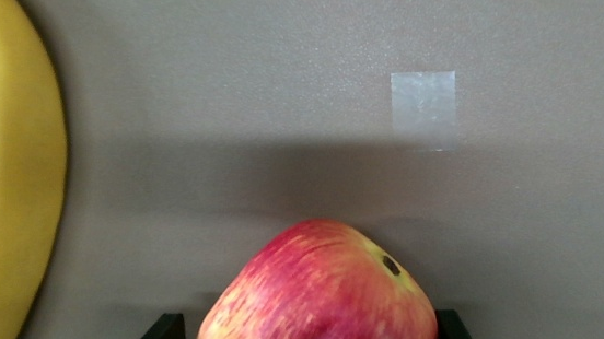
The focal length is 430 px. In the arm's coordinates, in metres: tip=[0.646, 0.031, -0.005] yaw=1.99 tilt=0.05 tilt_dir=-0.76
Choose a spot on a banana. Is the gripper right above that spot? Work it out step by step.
Banana: pixel (20, 190)
Spot straight below the gripper: (312, 321)
Offset right in the picture ≈ -0.095 m
Offset up in the picture ≈ 0.057 m
Picture right, in the arm's axes = (cos(yaw), sin(yaw)) = (cos(1.99), sin(1.99)) = (-0.407, 0.913)
Picture up, in the arm's axes = (-sin(yaw), cos(yaw)) = (-0.913, -0.407)
Move = offset right × picture right + offset up × picture up = -0.095 × (-0.407, 0.913) + 0.057 × (-0.913, -0.407) = (-0.013, -0.110) m
Target = tip + move = (0.646, 0.031) + (-0.013, -0.110) = (0.633, -0.079) m
Distance to move = √((-0.013)² + (-0.110)²) = 0.111 m
Lined up (within 0.02 m)? 0.111 ≥ 0.02, so no
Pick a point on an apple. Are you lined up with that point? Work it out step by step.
Apple: pixel (320, 326)
Spot straight below the gripper: (312, 321)
Offset right in the picture ≈ 0.007 m
Offset up in the picture ≈ 0.024 m
Picture right, in the arm's axes = (cos(yaw), sin(yaw)) = (cos(1.99), sin(1.99)) = (-0.407, 0.913)
Picture up, in the arm's axes = (-sin(yaw), cos(yaw)) = (-0.913, -0.407)
Move = offset right × picture right + offset up × picture up = 0.007 × (-0.407, 0.913) + 0.024 × (-0.913, -0.407) = (-0.025, -0.003) m
Target = tip + move = (0.646, 0.031) + (-0.025, -0.003) = (0.621, 0.028) m
Distance to move = √((-0.025)² + (-0.003)²) = 0.025 m
Lined up (within 0.02 m)? 0.025 ≥ 0.02, so no
